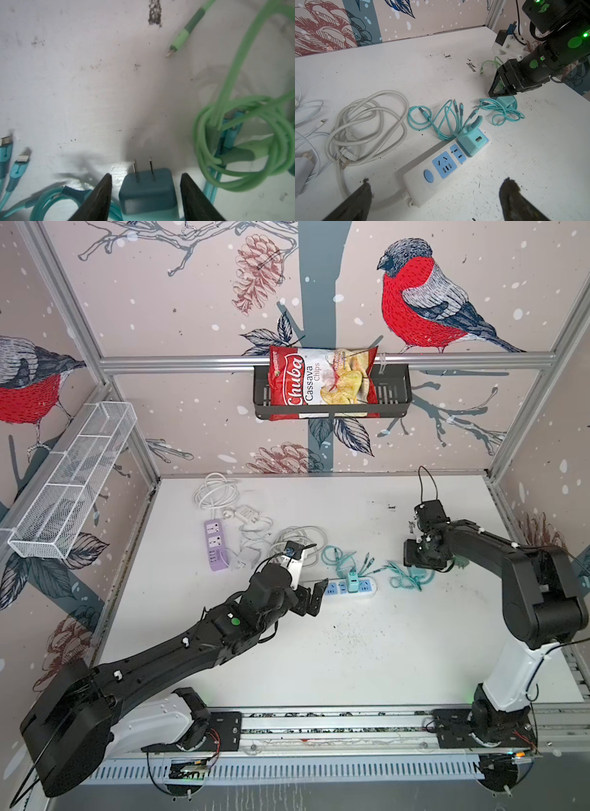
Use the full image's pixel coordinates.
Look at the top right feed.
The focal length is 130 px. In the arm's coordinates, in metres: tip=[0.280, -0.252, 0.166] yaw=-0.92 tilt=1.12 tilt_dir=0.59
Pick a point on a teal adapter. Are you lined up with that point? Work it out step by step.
Teal adapter: pixel (471, 144)
Where the gripper would land if it went straight down: (422, 204)
Offset right in the image ≈ 0.075 m
Offset up in the image ≈ 0.076 m
Image right, in the arm's axes = (cos(yaw), sin(yaw)) = (cos(-0.92), sin(-0.92)) = (0.606, -0.796)
Image up, in the arm's axes = (-sin(yaw), cos(yaw)) = (0.796, 0.606)
Move = offset right * image right + offset up * image up = 0.075 * (0.606, -0.796) + 0.076 * (0.796, 0.606) = (0.106, -0.014) m
Target = tip + move = (0.280, -0.252) + (0.106, -0.014) = (0.386, -0.266) m
Length of the move = sqrt(0.106^2 + (-0.014)^2) = 0.107 m
Lined up (within 0.02 m)? 0.107 >= 0.02, so no
